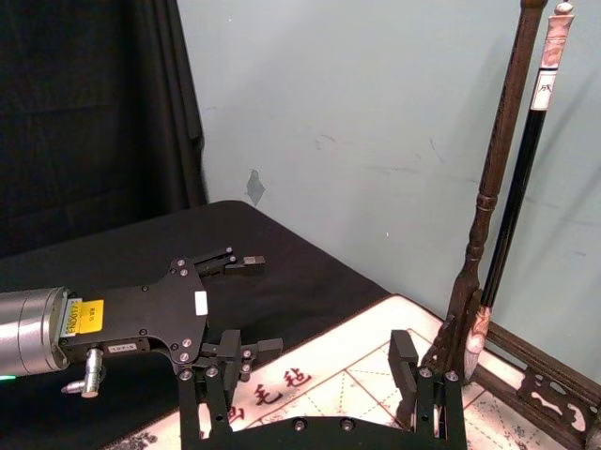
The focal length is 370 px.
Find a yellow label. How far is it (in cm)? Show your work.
Pixel: (92, 309)
Opposite edges: (79, 316), (102, 316)
Size in pixels = 102 - 79 = 23 px
Actual size ≈ 1.6 cm
Distance = focal length · actual size / size in pixels = 370 · 1.6 / 23 = 25.7 cm
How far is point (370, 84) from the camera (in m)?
0.46
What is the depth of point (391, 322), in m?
0.43
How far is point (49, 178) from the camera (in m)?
0.87
